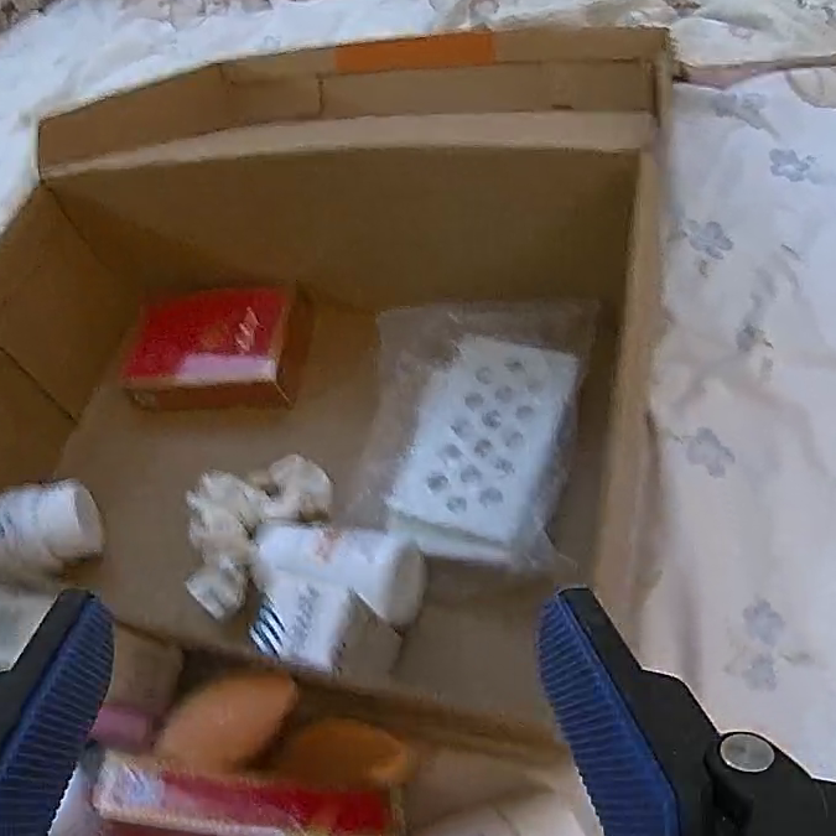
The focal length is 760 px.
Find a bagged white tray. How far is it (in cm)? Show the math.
Position in the image: (484, 435)
Edges: (378, 409), (573, 440)
Span in pixels = √((573 − 378)² + (440 − 409)²) = 197 px
Real span ≈ 7.9 cm
Distance from the camera = focal length × real span ÷ span in pixels = 760 × 7.9 ÷ 197 = 30.5 cm
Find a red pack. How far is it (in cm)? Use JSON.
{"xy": [212, 348], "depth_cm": 35.1}
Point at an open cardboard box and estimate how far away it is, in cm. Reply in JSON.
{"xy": [645, 268], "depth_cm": 21.0}
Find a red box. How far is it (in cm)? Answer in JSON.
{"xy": [249, 819], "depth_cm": 19.4}
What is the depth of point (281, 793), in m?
0.201
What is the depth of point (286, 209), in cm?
31.3
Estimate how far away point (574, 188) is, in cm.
24.7
